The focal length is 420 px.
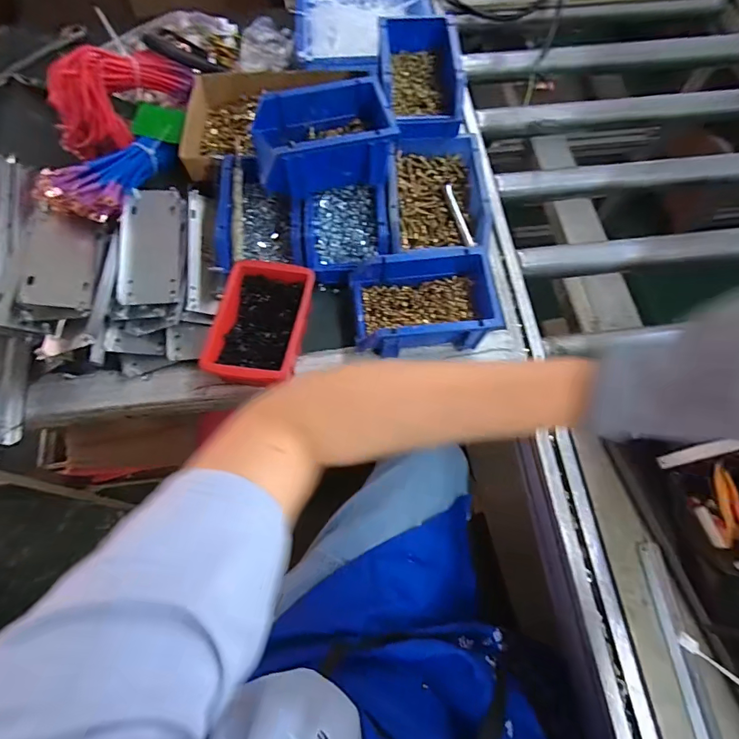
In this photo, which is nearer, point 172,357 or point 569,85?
point 172,357

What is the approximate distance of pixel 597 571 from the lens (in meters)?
0.450

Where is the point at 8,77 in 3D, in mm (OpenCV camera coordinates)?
(-581, -470, 681)

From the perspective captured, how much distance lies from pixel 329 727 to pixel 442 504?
1.188ft

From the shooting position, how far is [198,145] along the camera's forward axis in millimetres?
626

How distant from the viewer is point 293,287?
20.18 inches

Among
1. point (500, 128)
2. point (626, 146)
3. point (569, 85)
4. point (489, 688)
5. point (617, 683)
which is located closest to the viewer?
point (617, 683)

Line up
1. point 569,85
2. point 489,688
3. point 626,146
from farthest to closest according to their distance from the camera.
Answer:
1. point 569,85
2. point 626,146
3. point 489,688

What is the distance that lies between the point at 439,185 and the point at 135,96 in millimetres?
512

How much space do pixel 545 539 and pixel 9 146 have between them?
1009mm

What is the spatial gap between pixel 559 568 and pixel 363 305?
379 mm

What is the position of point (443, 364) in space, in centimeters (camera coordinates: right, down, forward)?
(4.7, -0.3, 26.4)

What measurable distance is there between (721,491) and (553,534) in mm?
167

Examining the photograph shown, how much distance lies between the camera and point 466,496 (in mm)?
625

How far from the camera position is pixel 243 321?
510 millimetres

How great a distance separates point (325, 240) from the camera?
1.772ft

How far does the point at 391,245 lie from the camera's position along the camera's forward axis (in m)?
0.512

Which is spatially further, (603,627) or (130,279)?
(130,279)

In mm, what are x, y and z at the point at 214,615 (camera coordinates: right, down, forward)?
(-67, 106, 179)

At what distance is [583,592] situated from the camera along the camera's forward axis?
44.2 cm

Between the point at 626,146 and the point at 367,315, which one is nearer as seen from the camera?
the point at 367,315

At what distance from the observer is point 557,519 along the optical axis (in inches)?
18.68

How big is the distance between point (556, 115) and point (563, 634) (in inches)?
31.52
